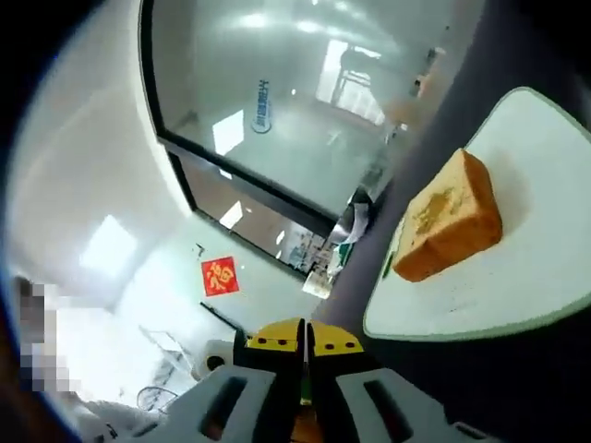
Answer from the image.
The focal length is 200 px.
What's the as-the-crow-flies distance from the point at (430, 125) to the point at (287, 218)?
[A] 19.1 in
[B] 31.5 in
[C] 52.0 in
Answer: B
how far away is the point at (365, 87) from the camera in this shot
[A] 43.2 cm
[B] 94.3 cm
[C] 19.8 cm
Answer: A
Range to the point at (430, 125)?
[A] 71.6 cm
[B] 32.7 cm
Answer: B
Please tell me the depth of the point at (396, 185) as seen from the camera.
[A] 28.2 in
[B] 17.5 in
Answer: B
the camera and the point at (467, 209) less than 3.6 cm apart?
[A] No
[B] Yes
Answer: A
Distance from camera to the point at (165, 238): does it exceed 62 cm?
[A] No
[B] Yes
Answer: B
